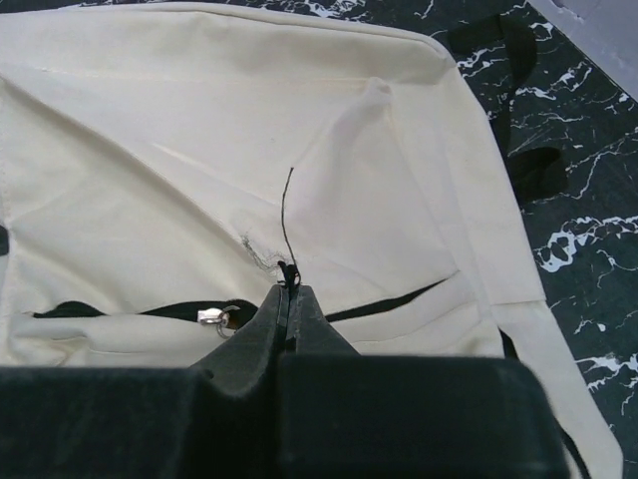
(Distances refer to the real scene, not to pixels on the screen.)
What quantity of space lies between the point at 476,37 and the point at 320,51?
23.9cm

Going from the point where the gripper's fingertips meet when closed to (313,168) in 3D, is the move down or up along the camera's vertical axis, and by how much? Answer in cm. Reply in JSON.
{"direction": "up", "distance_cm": 5.8}

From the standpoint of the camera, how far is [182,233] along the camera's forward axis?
207mm

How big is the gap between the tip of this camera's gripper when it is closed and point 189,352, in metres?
0.064

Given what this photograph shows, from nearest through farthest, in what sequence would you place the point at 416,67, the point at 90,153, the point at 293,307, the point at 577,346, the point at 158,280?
1. the point at 293,307
2. the point at 158,280
3. the point at 90,153
4. the point at 416,67
5. the point at 577,346

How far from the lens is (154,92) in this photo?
9.58 inches

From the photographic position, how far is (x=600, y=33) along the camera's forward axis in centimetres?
43.6

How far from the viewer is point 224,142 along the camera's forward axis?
0.237 m

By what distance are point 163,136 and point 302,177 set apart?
7.8cm

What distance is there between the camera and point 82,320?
0.185m

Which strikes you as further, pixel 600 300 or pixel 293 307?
pixel 600 300

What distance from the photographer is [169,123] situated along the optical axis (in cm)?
23.7

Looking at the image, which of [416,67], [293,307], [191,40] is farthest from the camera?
[416,67]

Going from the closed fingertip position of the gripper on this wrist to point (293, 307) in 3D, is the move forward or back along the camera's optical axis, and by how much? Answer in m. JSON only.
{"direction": "back", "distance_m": 0.032}

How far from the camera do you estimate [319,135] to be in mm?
248

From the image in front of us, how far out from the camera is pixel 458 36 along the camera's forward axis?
42.4 cm

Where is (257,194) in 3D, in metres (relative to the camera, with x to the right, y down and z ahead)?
(-0.032, -0.023, 0.224)

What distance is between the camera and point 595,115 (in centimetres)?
40.1

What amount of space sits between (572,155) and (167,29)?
34.0cm

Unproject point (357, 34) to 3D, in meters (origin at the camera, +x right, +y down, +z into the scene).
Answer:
(0.023, -0.126, 0.266)

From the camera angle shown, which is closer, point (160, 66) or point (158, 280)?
point (158, 280)

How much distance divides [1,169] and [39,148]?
0.065 feet

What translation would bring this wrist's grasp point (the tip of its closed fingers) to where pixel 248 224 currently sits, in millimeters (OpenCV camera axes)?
(-25, -27, 62)

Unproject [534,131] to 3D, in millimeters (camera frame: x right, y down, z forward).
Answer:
(193, -97, 386)

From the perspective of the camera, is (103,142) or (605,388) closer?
(103,142)

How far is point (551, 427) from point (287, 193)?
0.202m

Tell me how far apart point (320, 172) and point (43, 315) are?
0.490 ft
